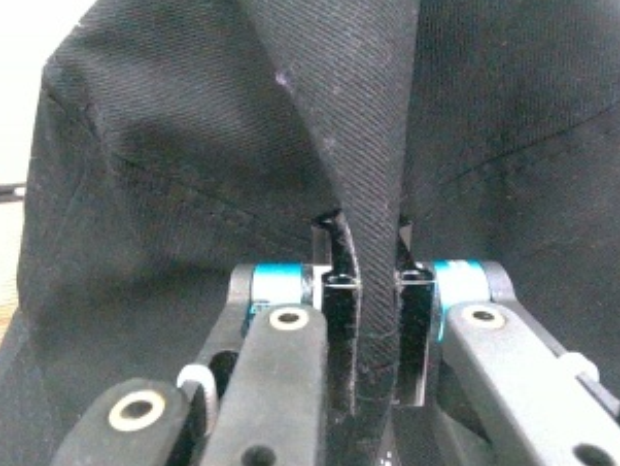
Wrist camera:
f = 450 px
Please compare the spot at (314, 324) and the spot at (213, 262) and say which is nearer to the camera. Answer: The spot at (314, 324).
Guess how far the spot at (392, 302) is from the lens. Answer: 85 millimetres.
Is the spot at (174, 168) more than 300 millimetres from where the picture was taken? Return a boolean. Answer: False
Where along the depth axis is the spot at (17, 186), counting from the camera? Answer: 1008 millimetres.
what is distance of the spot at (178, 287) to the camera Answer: 144 millimetres.
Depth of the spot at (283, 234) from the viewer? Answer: 141 millimetres.
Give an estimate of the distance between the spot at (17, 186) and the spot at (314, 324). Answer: 1153 millimetres.
